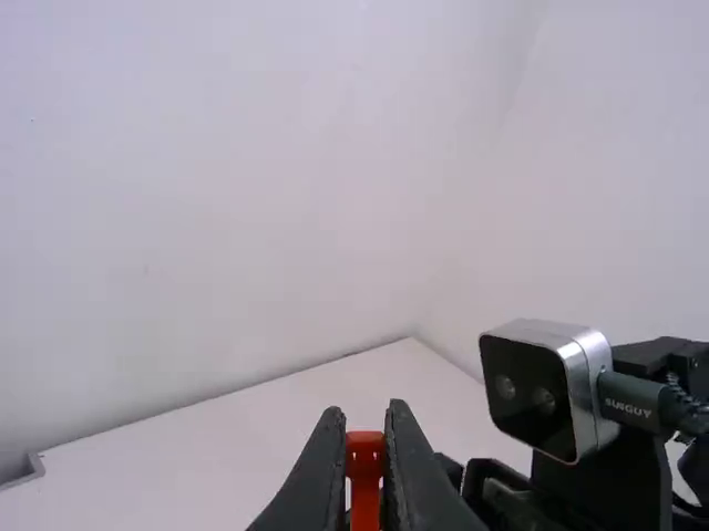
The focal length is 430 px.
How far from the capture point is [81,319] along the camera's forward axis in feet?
1.429

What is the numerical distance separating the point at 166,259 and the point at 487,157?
706 mm

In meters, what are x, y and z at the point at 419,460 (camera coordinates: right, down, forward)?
(0.009, 0.030, 0.067)

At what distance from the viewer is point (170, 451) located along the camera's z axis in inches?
19.76

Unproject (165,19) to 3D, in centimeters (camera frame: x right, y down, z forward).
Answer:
(-17.3, -21.8, 37.2)

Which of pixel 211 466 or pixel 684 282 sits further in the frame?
pixel 684 282

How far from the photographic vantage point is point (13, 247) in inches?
14.33

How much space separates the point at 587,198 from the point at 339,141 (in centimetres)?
51.1

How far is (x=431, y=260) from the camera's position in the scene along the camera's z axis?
0.972 m

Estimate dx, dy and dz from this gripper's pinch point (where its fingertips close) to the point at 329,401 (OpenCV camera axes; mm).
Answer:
(-57, 179, 609)

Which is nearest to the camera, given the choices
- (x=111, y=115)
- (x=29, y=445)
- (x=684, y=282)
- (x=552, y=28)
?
(x=111, y=115)

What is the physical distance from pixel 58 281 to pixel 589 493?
451 mm

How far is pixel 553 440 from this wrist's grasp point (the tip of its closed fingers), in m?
0.083

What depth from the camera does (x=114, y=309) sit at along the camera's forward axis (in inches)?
18.03

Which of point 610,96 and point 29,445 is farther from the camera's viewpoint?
point 610,96

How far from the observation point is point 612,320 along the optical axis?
31.64 inches

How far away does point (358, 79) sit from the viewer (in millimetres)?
570

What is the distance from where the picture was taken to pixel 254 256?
57.3 centimetres

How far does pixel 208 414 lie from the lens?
0.581 meters

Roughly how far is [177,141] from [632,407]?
43.7cm

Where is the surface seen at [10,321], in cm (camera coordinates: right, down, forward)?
(-32.0, 4.7, 38.7)

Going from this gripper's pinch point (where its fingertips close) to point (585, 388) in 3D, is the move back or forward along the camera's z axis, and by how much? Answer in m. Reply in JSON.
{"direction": "forward", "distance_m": 0.041}

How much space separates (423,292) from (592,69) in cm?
55.8

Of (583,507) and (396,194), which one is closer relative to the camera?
(583,507)

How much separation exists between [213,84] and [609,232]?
0.720 metres

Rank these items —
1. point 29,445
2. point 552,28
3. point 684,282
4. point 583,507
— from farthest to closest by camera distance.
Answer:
point 552,28 > point 684,282 > point 29,445 > point 583,507

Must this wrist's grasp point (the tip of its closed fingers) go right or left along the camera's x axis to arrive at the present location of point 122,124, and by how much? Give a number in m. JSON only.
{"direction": "left", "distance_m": 0.218}
